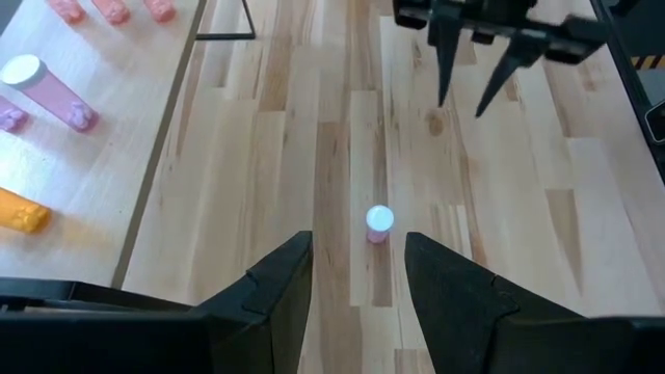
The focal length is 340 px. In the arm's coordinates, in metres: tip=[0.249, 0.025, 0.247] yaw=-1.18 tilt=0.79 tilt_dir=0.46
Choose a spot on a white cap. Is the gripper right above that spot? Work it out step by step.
White cap: pixel (379, 218)
Where the gripper would land: (363, 315)
Gap right in the image: about 0.019 m
Gap up in the image: about 0.084 m
Image right, in the arm's axes = (cos(yaw), sin(yaw)) = (cos(-1.18), sin(-1.18)) = (0.381, -0.925)
Image up, in the arm's axes = (-sin(yaw), cos(yaw)) = (0.925, 0.381)
Move = gap right * image right + gap up * image up = 0.019 * (0.381, -0.925) + 0.084 * (0.925, 0.381) = (0.085, 0.014) m
Goal = tip + move = (0.249, 0.025) + (0.085, 0.014) = (0.334, 0.039) m
Length of the move = sqrt(0.085^2 + 0.014^2) = 0.086 m
Lined up (within 0.02 m)? 0.086 >= 0.02, so no
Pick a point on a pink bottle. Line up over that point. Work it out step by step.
Pink bottle: pixel (26, 74)
Where the gripper would land: (363, 315)
Gap right in the image: about -0.315 m
Gap up in the image: about 0.210 m
Image right, in the arm's axes = (cos(yaw), sin(yaw)) = (cos(-1.18), sin(-1.18)) = (0.381, -0.925)
Image up, in the arm's axes = (-sin(yaw), cos(yaw)) = (0.925, 0.381)
Move = gap right * image right + gap up * image up = -0.315 * (0.381, -0.925) + 0.210 * (0.925, 0.381) = (0.074, 0.371) m
Goal = tip + move = (0.249, 0.025) + (0.074, 0.371) = (0.323, 0.396) m
Length of the move = sqrt(0.074^2 + 0.371^2) = 0.378 m
Lined up already (within 0.02 m)? 0.378 >= 0.02, so no
